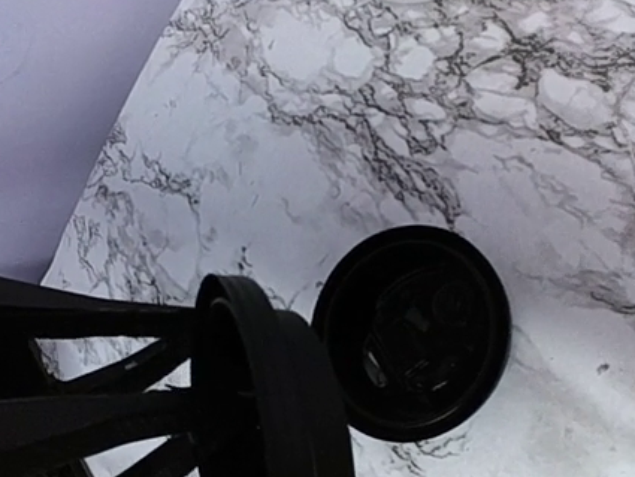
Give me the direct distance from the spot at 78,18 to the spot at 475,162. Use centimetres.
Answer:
approx. 41 centimetres
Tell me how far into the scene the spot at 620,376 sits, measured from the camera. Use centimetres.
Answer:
approx. 17 centimetres
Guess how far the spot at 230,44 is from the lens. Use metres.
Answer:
approx. 0.38 metres
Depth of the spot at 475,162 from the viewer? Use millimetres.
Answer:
approx. 228 millimetres
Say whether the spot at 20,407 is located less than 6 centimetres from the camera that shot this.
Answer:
no
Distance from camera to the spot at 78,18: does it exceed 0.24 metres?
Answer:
yes
